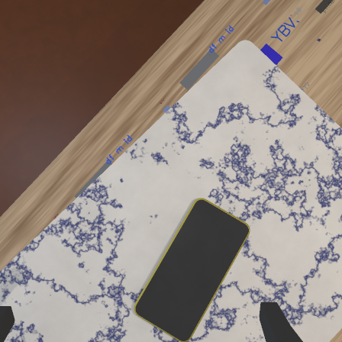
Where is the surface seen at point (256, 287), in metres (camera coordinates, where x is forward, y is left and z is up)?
(0.352, -0.104, -0.143)

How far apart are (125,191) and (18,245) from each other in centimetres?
14.7

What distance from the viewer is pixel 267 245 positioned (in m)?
0.357

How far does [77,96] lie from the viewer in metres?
1.333

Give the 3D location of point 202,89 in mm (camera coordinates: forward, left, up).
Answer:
(379, -41, 105)

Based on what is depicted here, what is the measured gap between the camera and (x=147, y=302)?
0.347m

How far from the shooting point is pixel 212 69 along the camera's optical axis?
0.381 meters

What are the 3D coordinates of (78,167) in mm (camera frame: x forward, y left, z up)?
(375, 117, 4)

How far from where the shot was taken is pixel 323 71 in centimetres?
37.6

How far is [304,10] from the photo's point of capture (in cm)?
38.5

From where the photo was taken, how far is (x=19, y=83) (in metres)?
1.348

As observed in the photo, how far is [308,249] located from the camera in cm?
35.5

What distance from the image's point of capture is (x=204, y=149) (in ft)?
1.217
